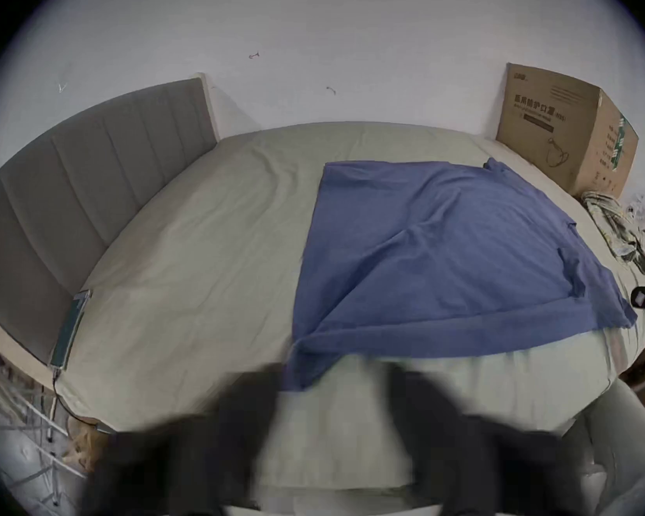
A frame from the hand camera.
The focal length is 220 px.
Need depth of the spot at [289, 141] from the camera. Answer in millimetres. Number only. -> 699
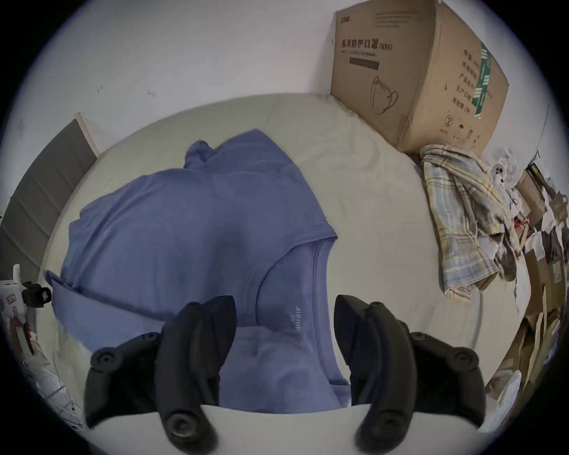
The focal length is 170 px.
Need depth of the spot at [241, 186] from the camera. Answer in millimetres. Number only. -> 263
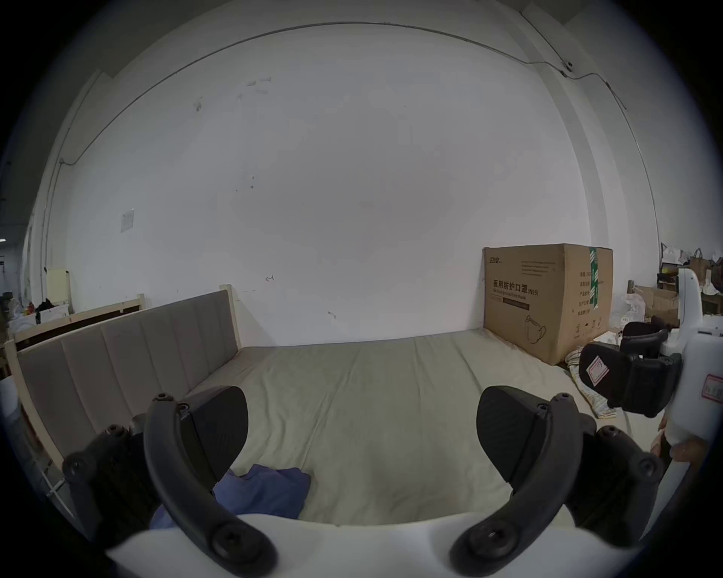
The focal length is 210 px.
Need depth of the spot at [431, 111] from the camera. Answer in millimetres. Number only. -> 1016
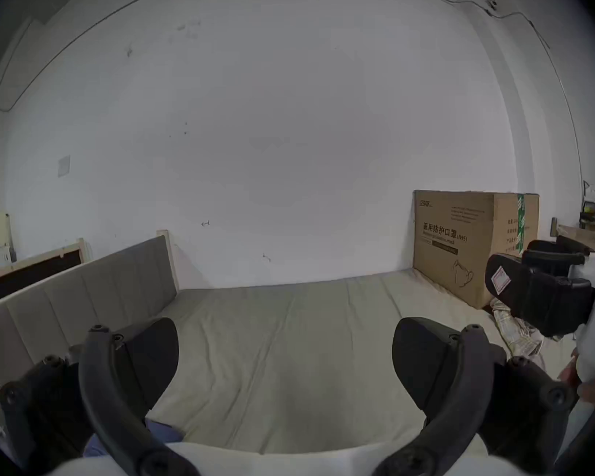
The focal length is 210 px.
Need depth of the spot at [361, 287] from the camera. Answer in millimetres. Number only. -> 1061
